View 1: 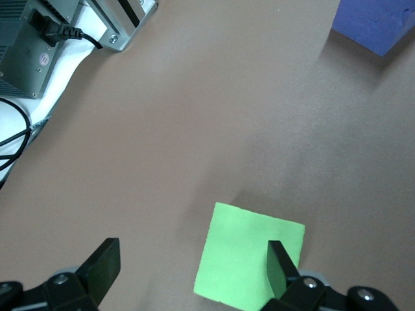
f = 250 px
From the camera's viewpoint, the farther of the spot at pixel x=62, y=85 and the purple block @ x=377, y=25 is the spot at pixel x=62, y=85.
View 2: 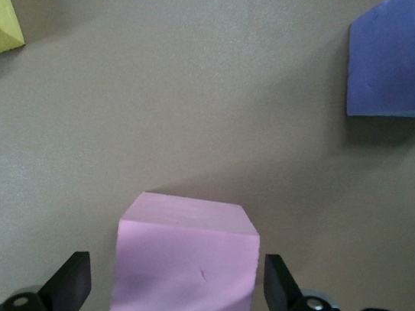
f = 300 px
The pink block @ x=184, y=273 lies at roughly 12.5 cm from the camera.
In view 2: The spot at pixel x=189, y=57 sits 18.1 cm from the camera.
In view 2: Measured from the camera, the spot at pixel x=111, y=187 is 18.4 cm away.
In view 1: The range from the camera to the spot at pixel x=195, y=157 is 25.3 cm.
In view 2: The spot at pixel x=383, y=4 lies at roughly 15.6 cm from the camera.
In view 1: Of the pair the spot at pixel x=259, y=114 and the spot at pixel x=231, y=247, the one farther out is the spot at pixel x=259, y=114.
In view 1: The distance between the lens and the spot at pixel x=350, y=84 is 23.8 cm.
